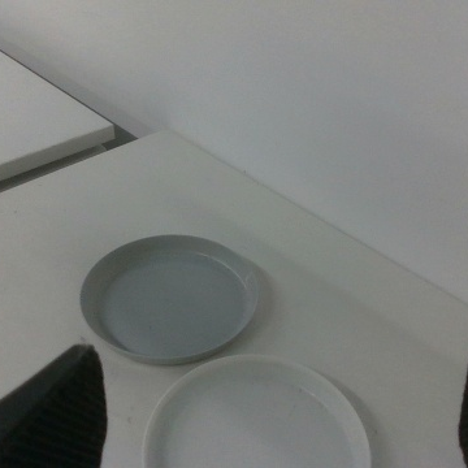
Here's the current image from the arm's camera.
Input: Move the end effector until it points at the white bowl at (256, 416) — how far in each direction, sideways and vertical?
A: 0.2 inches left / 10.5 inches up
B: 0.2 inches left / 10.5 inches down
Output: B: 0.2 inches left / 10.5 inches down
Input: What is the depth gap between the gripper fingertips and the white bowl at (256, 416), along the approach direction only?
A: 6.2 inches
B: 2.9 inches
C: 13.4 inches
D: 28.8 inches
Output: C: 13.4 inches
